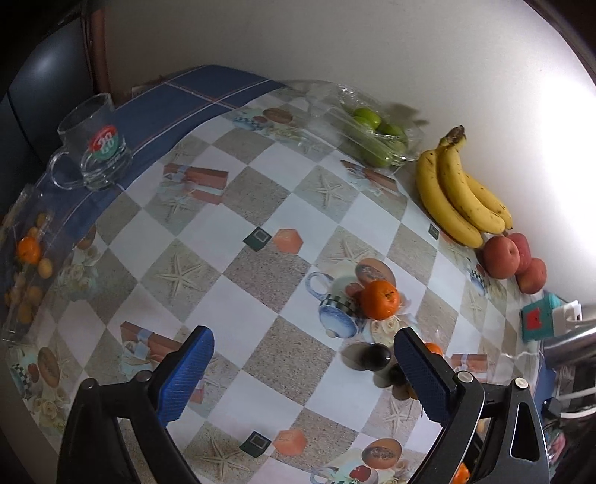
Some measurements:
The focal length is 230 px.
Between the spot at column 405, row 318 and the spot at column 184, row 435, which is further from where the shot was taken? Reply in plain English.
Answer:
The spot at column 405, row 318 lies farther out.
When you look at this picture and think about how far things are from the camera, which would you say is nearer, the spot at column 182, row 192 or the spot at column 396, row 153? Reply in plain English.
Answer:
The spot at column 182, row 192 is the nearer one.
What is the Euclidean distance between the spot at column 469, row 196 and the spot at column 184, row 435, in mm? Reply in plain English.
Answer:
About 442 millimeters.
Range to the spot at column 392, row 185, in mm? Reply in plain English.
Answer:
Depth: 312 millimeters.
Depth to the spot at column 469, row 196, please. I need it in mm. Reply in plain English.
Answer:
Depth: 254 millimeters.
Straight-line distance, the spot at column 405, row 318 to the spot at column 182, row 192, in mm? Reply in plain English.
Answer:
About 294 millimeters.
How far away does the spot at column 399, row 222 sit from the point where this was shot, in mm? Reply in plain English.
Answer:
It's about 279 millimeters away.
